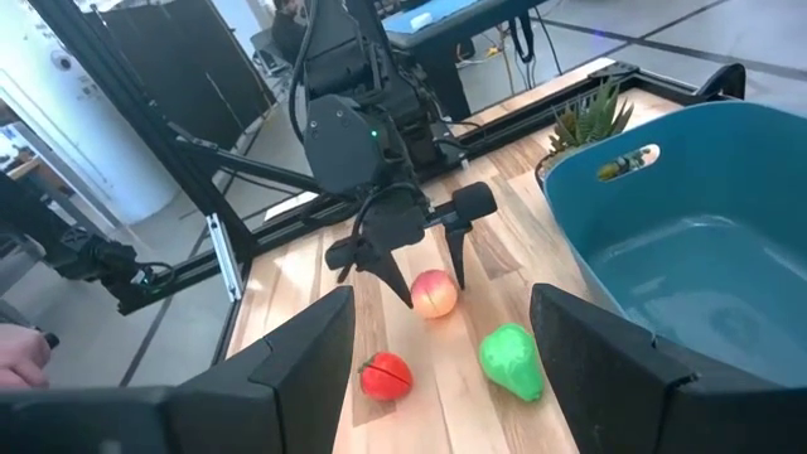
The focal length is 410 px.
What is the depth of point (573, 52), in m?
3.08
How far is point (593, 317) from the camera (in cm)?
8.2
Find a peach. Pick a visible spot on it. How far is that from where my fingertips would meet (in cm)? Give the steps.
Where the fingertips would meet: at (444, 299), depth ~ 10.9 cm
Peach: at (435, 295), depth ~ 43.2 cm
Forward = object depth - fingertip depth = 43.2 - 10.9 = 32.3 cm
Right of the fingertips ~ 2.2 cm
Down from the fingertips ~ 5.1 cm
Total distance = sqrt(forward**2 + right**2 + down**2) = sqrt(32.3**2 + 2.2**2 + 5.1**2) = 32.8 cm
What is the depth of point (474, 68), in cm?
344.0
